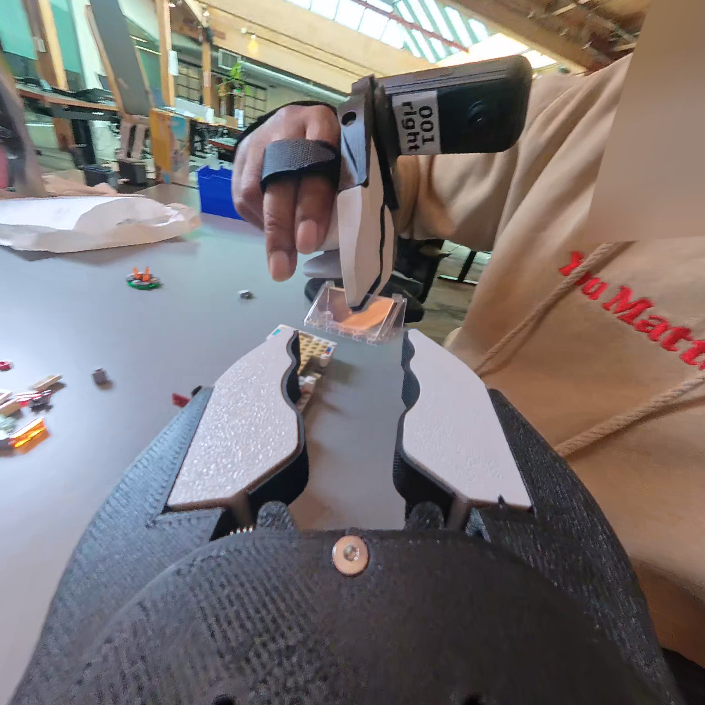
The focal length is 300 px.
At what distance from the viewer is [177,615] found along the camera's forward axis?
0.043 metres

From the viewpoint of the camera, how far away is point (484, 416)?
8.2cm

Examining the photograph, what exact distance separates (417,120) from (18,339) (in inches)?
13.61

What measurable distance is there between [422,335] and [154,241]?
511 millimetres

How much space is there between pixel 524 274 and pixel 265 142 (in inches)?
8.62

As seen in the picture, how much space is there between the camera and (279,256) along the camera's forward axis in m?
0.158

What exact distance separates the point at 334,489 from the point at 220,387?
0.452 ft

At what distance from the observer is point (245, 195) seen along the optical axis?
0.177 meters

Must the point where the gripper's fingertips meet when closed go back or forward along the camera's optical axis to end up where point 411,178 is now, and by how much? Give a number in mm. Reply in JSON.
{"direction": "forward", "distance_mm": 200}

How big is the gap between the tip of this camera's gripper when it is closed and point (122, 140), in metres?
1.253

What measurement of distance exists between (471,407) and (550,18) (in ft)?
21.222

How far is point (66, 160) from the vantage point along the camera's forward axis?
354.3 centimetres

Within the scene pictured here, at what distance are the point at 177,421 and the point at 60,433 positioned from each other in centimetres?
17.4

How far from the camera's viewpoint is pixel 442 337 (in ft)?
7.007

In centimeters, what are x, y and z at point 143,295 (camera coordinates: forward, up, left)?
(33.4, 6.5, 23.7)

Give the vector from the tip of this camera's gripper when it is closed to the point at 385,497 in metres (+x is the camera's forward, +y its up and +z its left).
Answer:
(0.059, -0.109, -0.023)

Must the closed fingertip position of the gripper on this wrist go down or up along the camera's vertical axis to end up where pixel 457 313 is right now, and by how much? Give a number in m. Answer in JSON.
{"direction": "up", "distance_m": 0.333}

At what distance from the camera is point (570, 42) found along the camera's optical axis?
412.6cm

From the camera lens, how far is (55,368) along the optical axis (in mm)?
224

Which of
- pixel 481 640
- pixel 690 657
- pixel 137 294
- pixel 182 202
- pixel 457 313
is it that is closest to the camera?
pixel 481 640

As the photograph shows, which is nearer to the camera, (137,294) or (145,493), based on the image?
(145,493)

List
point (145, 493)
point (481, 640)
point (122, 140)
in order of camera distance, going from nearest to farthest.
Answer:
point (481, 640), point (145, 493), point (122, 140)

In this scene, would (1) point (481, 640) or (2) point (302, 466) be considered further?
(2) point (302, 466)

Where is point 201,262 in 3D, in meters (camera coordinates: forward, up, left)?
(0.445, 0.135, 0.228)

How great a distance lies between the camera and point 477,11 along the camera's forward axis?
3.883 m

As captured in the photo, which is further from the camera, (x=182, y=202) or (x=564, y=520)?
(x=182, y=202)

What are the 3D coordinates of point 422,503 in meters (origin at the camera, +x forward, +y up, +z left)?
(0.061, -0.031, -0.014)
